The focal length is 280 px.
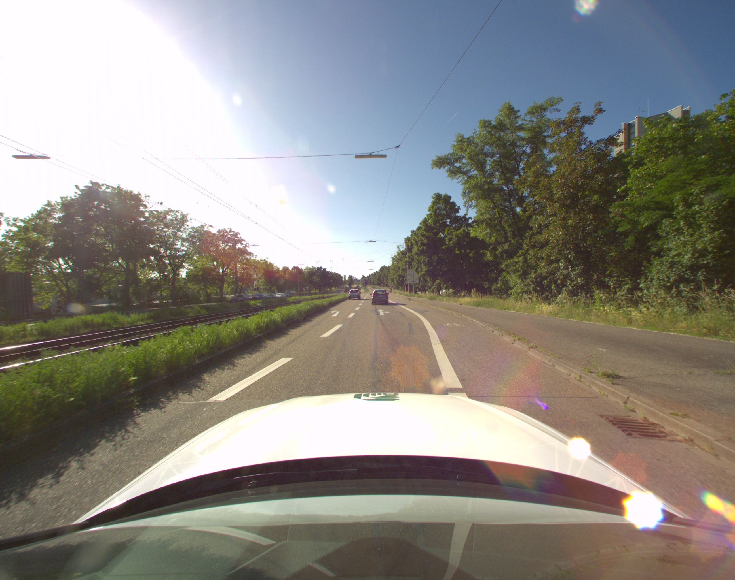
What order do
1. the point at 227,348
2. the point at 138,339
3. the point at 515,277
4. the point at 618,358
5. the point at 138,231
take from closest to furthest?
the point at 618,358 < the point at 227,348 < the point at 138,339 < the point at 515,277 < the point at 138,231

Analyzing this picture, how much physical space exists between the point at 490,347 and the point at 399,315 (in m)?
8.38

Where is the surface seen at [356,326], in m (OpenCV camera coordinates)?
(-0.66, 1.55, 11.32)

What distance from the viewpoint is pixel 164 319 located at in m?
15.5

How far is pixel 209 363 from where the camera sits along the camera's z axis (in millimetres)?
5748

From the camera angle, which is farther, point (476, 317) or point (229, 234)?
point (229, 234)

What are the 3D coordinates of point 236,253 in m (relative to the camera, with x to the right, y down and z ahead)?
(-23.04, -5.88, 46.56)

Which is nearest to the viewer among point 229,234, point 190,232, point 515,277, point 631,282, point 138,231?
point 631,282

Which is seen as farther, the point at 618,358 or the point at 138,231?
the point at 138,231

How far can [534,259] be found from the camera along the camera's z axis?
1530 cm

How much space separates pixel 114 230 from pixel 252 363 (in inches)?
1589

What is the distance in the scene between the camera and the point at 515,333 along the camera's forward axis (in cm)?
838

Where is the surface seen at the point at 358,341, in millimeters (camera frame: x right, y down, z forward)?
(-410, 1556, 8176)

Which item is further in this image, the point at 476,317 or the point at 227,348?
the point at 476,317

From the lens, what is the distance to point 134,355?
15.3 ft

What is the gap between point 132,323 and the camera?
13503 mm

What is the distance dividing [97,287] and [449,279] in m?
34.6

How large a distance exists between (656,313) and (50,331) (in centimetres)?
2013

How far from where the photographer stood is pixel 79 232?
29634mm

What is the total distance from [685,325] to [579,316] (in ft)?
11.1

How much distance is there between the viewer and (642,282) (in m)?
9.05

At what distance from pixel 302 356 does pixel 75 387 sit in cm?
379

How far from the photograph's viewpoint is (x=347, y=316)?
15673 mm
